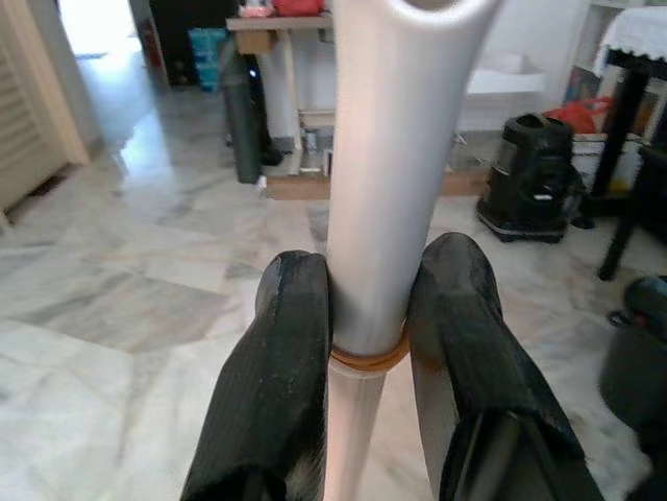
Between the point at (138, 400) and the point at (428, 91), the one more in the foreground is the point at (428, 91).
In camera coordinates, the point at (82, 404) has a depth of 38.4 inches.
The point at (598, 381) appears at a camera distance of 38.6 inches.
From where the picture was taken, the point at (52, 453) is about 34.9 inches away.
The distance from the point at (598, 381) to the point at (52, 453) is 47.8 inches.
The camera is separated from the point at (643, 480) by 32.4 inches.
